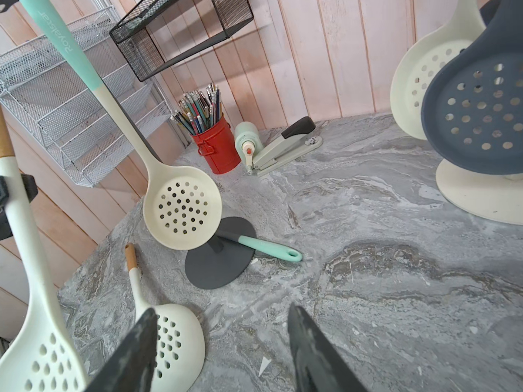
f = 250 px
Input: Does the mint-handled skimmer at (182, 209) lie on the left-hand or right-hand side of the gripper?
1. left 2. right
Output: 1
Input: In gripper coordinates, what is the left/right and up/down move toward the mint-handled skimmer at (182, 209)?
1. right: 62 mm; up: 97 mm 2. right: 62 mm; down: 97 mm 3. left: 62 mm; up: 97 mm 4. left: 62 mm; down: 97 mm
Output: 4
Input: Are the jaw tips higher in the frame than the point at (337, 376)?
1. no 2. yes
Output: 2
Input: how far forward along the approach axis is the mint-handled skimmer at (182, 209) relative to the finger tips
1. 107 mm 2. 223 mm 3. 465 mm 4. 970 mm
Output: 2
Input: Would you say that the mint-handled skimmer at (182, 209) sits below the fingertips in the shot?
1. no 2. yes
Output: 1
